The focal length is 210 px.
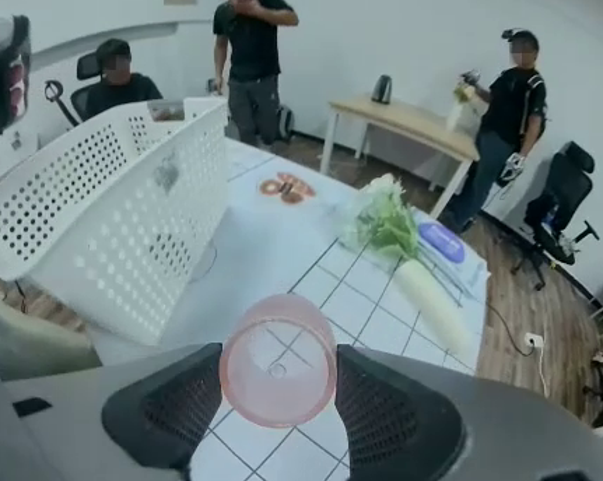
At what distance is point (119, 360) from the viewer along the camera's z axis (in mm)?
204

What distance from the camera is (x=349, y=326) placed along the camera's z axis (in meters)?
0.29

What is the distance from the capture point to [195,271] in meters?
0.32

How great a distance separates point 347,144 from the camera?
239.3cm

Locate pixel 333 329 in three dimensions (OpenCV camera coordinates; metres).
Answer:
(0.047, 0.126, 0.288)

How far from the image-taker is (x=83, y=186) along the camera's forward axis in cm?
25.9

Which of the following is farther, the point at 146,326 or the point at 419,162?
the point at 419,162

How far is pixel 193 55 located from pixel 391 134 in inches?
100.37

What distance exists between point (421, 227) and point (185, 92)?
307.2cm

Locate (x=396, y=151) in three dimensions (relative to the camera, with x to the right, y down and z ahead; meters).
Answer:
(1.035, -0.951, 2.127)

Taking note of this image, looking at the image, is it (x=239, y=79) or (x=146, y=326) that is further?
(x=239, y=79)

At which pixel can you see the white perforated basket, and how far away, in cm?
(109, 216), 12.8 cm

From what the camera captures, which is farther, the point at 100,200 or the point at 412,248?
the point at 412,248

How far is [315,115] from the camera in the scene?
7.729 ft

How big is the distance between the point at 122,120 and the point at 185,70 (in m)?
2.73

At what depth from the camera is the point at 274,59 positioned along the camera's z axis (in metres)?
1.20

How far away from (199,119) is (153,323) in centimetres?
26.0

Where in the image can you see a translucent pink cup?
(279, 361)

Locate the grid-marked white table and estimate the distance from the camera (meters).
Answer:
(284, 245), 0.381 meters

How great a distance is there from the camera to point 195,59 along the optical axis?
1.99 m
